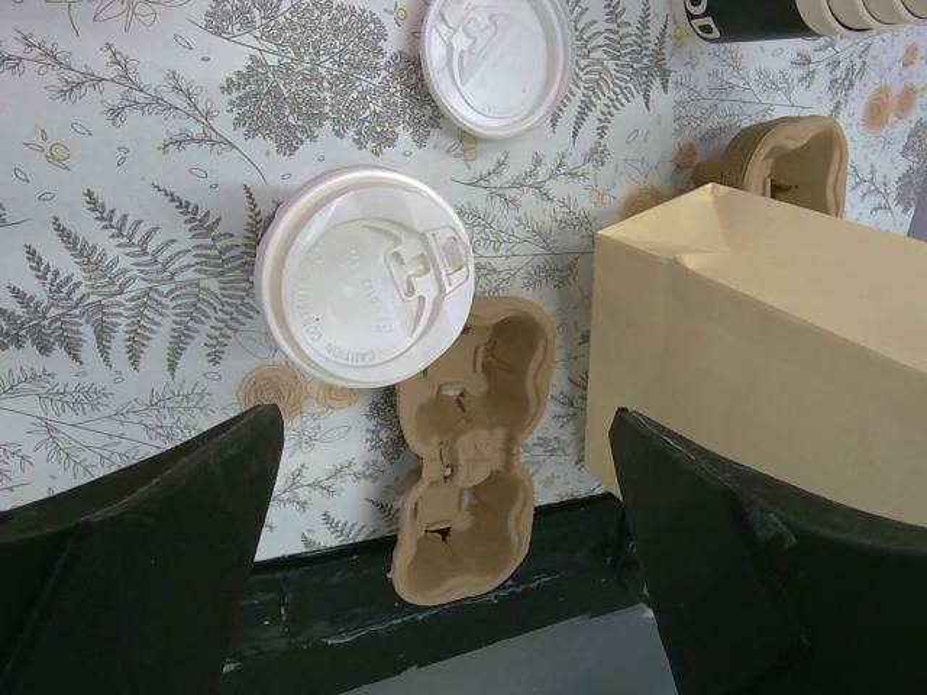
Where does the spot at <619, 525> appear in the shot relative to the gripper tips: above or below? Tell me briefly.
In the shot, the spot at <619, 525> is below the gripper tips.
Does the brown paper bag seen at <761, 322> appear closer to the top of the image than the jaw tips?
Yes.
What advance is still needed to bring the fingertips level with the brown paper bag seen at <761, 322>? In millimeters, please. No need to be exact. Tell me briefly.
Estimated 99 mm.
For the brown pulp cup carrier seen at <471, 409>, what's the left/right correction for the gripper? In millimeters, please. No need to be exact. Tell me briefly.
Close to 13 mm to the right.
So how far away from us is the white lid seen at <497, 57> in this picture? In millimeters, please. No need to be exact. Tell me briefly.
I'd estimate 323 mm.
